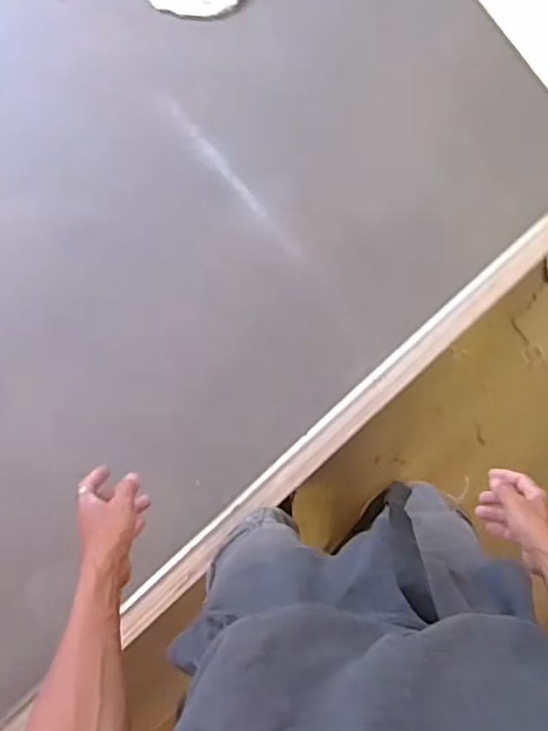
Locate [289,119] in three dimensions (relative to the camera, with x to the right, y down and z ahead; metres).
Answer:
(0.030, -0.382, 1.071)

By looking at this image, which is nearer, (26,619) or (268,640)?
(268,640)

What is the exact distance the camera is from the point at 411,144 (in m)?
1.070

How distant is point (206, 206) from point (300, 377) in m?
0.312

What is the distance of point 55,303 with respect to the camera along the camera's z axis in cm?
110.4

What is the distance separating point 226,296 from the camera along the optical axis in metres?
1.109

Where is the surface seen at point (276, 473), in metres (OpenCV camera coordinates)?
(0.006, 0.174, 1.029)

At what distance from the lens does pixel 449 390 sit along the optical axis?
1426 millimetres

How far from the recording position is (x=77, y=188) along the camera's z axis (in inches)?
43.28

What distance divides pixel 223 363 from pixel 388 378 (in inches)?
11.03

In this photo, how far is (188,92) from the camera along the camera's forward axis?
1.067m

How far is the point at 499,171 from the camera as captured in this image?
41.36 inches

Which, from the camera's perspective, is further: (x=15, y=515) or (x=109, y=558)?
(x=15, y=515)

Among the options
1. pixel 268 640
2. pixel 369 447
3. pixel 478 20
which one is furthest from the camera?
pixel 369 447

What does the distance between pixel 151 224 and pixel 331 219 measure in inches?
11.44

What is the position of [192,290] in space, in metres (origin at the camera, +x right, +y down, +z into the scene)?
(-0.129, -0.118, 1.113)

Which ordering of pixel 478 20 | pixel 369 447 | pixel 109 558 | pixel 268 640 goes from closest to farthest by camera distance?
1. pixel 268 640
2. pixel 109 558
3. pixel 478 20
4. pixel 369 447

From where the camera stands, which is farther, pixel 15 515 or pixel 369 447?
pixel 369 447

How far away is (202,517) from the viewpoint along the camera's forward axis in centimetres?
106.1

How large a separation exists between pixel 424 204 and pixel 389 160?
0.292 feet

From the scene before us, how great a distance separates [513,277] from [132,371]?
65.0cm

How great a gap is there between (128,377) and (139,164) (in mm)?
336

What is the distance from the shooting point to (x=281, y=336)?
111.0 centimetres
